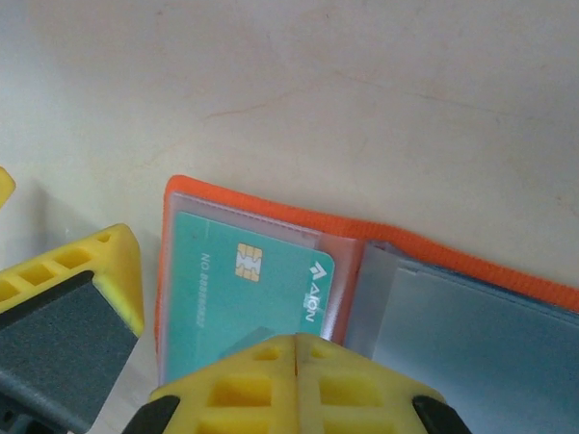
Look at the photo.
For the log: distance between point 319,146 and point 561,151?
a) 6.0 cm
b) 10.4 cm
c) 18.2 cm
a
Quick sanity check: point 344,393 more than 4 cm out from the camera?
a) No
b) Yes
b
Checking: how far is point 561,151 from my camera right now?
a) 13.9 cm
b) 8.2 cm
b
